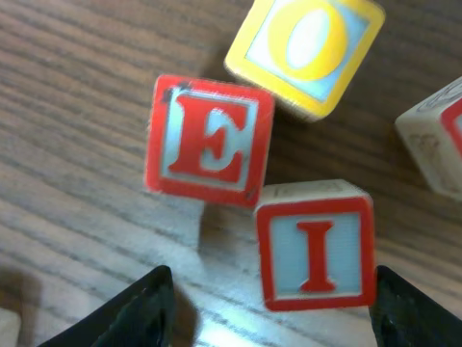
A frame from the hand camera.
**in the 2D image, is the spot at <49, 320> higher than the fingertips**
no

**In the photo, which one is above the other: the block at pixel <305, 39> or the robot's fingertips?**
the block at pixel <305, 39>

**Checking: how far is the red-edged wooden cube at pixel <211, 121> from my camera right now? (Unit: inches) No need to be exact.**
about 3in

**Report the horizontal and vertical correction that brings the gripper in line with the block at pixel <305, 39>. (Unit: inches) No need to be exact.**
right 0in, up 3in

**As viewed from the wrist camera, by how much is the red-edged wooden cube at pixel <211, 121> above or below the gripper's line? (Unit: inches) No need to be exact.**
up 2in

